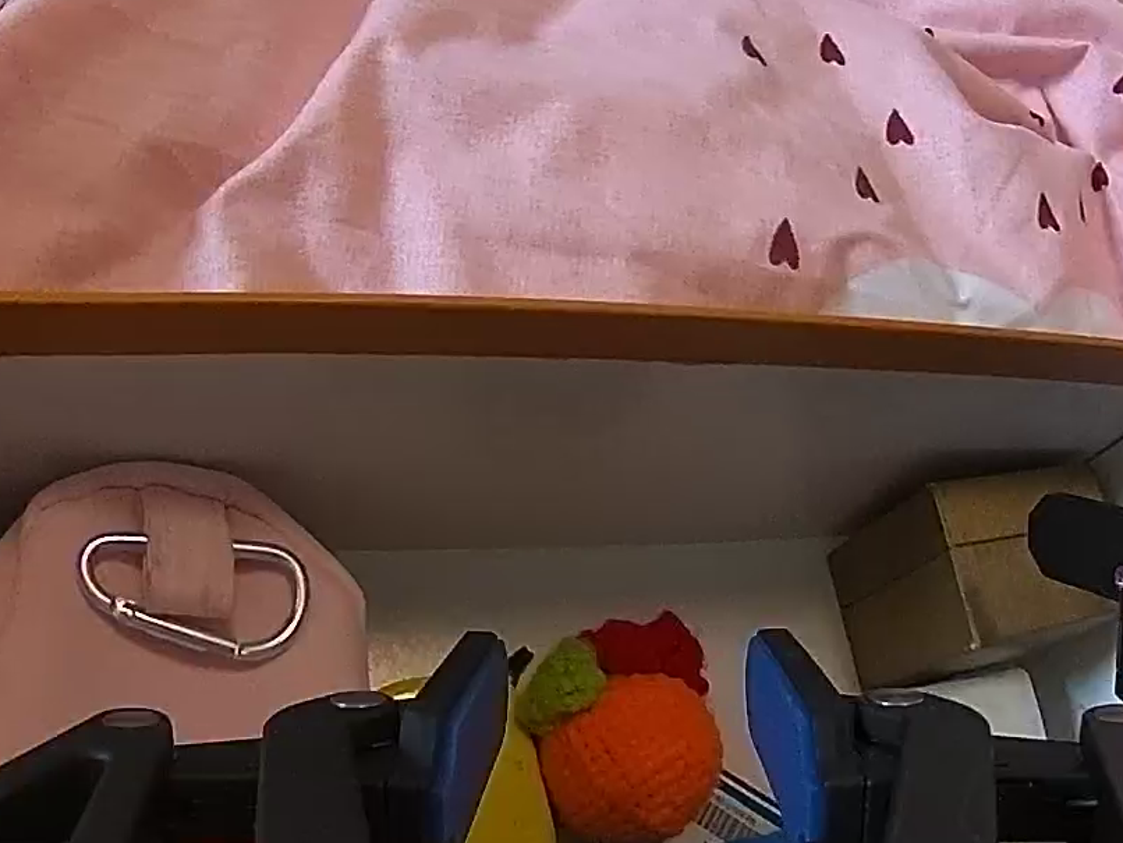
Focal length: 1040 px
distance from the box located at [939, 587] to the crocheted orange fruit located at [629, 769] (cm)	9.0
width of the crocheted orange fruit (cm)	4.2
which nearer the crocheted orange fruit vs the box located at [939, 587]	crocheted orange fruit
